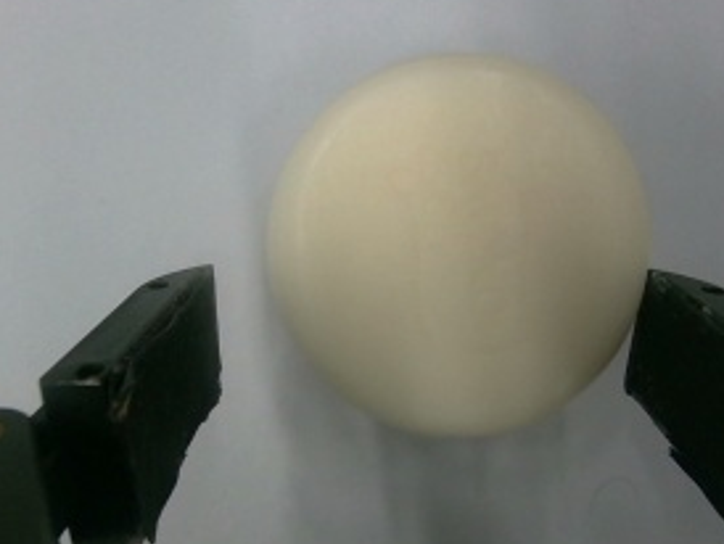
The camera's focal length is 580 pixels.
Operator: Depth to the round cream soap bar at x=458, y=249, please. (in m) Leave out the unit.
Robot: 0.09
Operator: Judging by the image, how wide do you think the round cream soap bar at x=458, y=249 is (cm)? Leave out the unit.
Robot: 6
